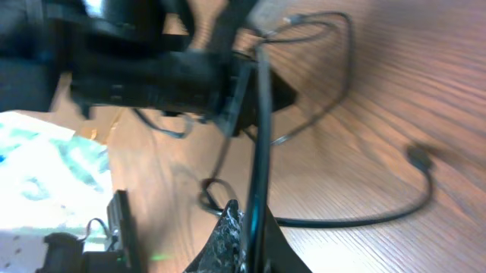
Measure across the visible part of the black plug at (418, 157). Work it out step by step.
Physical size ≈ 1.6 cm
Opposite edges: (412, 164), (426, 150)
Size in the image = √((426 - 412)² + (164 - 150)²) = 20 px
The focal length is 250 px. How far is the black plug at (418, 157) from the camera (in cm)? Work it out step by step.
Depth = focal length · physical size / size in the image = 250 · 1.6 / 20 = 20.0 cm
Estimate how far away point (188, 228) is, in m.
0.39
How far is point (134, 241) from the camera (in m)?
0.48
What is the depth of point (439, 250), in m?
0.18
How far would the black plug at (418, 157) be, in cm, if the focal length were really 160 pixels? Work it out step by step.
Depth = focal length · physical size / size in the image = 160 · 1.6 / 20 = 12.8 cm
